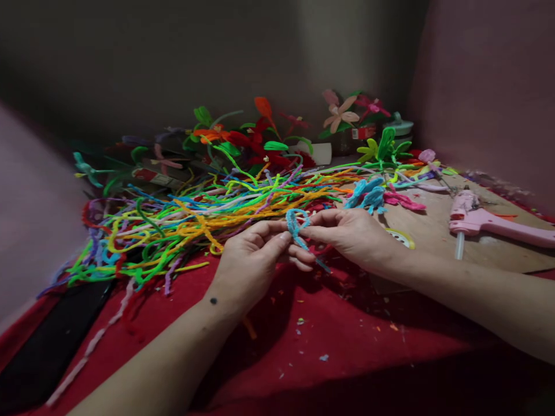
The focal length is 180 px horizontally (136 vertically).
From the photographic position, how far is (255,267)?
0.558 ft

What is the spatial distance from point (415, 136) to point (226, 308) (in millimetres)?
537

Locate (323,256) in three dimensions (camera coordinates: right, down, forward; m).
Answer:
(0.067, 0.094, 0.255)

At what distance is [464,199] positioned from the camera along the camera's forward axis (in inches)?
8.94

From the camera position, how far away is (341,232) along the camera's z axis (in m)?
0.174

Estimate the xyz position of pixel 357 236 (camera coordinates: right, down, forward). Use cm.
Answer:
(7.5, 3.6, 16.1)

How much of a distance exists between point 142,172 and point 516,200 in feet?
2.350

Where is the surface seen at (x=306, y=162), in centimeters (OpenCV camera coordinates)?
(7.8, -15.8, 47.3)

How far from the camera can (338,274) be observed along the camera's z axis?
22.9 cm

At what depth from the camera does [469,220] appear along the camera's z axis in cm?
20.2

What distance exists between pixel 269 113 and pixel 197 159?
0.227 m

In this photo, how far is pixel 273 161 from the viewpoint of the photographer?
1.358 ft

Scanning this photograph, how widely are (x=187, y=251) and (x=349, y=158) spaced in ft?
1.493

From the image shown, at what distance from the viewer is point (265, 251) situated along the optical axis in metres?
0.185

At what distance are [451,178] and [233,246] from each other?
1.356 feet

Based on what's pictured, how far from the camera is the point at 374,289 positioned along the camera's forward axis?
200 millimetres

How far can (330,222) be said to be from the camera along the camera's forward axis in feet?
0.676

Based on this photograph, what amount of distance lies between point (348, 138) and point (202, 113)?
0.358 meters
